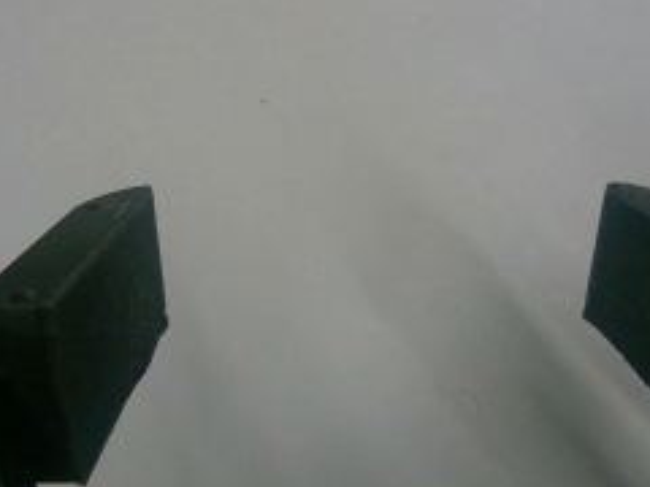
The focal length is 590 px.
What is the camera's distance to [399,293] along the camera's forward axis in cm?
14.7

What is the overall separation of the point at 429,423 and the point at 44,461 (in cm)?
8.5

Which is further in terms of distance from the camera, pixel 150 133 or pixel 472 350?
pixel 150 133

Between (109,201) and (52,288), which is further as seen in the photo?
(109,201)

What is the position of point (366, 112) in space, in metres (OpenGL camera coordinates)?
(0.012, 0.038, -0.171)

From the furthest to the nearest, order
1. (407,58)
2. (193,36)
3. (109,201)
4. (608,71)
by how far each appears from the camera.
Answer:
(193,36) > (407,58) > (608,71) > (109,201)

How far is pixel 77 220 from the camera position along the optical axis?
0.090m

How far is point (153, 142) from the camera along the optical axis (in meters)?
0.191

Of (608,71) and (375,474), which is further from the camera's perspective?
(608,71)

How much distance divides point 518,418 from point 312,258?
6.4 centimetres

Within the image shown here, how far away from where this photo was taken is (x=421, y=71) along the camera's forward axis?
17.1 centimetres

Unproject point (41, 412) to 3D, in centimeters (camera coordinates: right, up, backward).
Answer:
(-3.4, -2.0, -7.1)

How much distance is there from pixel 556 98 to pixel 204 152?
0.340ft

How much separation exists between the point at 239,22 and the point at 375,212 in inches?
3.57

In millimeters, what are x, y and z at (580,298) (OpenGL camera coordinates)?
(59, -13, -134)

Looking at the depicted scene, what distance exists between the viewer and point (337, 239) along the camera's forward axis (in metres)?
0.158

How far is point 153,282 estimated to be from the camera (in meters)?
0.100

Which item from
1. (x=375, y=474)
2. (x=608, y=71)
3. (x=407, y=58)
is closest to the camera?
(x=375, y=474)

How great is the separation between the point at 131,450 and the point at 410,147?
0.109 m

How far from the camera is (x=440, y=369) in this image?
13.7 centimetres

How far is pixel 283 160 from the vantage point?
0.173 meters

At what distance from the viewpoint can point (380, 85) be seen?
0.569 feet
